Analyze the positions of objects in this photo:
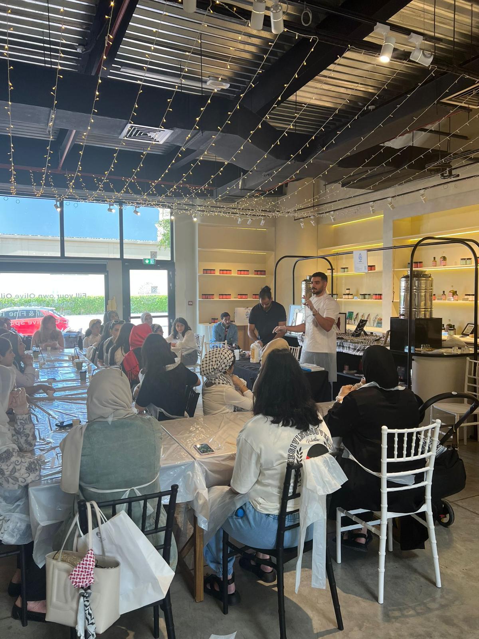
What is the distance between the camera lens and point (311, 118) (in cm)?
615

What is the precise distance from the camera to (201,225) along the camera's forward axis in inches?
396

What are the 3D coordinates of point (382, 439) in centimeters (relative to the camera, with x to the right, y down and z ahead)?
(75, 63, 238)

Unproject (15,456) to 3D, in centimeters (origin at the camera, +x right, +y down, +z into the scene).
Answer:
(-103, 63, 211)

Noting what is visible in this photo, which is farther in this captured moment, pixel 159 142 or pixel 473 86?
pixel 159 142

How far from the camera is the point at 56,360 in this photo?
228 inches

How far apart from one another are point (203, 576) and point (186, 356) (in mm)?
4543

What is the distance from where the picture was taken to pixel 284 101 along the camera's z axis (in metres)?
5.37

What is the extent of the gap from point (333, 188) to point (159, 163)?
3.75 metres

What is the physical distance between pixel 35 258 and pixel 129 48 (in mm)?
5851

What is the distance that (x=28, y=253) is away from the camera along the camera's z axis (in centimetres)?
895

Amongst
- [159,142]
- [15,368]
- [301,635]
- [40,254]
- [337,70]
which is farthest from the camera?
[40,254]

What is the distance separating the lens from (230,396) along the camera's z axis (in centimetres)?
321

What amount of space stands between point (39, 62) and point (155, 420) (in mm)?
4105

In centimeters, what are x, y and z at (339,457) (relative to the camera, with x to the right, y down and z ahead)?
(58, 81, 267)

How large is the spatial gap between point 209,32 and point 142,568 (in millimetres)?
4062

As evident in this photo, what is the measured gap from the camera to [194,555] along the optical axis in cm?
241

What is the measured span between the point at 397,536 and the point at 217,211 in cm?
783

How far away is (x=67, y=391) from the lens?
4086mm

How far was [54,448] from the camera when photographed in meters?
2.55

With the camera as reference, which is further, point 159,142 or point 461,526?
point 159,142

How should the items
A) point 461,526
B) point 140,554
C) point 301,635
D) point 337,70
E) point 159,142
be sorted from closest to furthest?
point 140,554
point 301,635
point 461,526
point 337,70
point 159,142

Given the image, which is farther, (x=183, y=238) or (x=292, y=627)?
(x=183, y=238)
